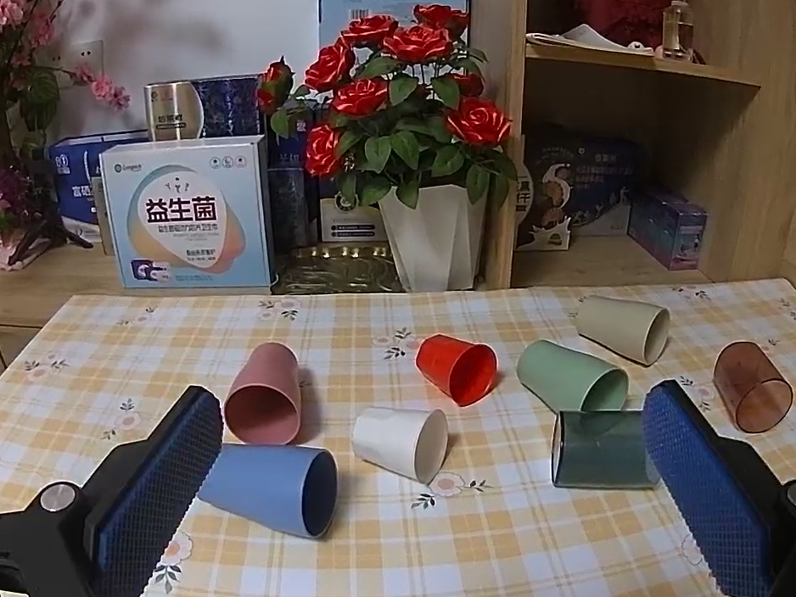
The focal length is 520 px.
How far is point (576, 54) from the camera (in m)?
0.613
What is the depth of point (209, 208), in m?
0.741
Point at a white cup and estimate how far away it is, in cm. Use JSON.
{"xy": [406, 441], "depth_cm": 38.5}
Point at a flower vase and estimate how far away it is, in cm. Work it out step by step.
Pixel: (434, 242)
Edges: (389, 242), (481, 235)
Span in the image = sqrt((481 - 389)^2 + (242 - 235)^2) = 92 px
Real span: about 13.2 cm
Distance from the camera = focal length * real span / span in the image = 520 * 13.2 / 92 = 74.6 cm
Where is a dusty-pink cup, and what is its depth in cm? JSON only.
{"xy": [265, 394], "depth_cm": 46.1}
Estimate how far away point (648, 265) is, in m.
0.901
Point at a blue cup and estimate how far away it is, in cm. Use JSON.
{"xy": [284, 490], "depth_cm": 31.9}
